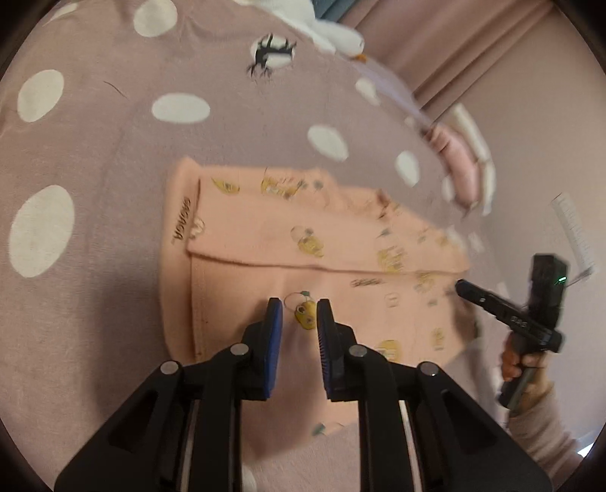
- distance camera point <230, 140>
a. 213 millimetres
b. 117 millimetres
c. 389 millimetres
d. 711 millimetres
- a
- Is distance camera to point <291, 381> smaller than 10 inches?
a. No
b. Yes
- b
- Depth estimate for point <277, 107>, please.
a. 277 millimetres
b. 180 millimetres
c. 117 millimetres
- a
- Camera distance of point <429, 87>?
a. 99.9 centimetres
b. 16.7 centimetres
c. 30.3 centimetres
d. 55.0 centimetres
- a
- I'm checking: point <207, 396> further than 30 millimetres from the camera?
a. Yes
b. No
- a
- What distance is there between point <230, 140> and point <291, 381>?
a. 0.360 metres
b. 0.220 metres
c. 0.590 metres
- b
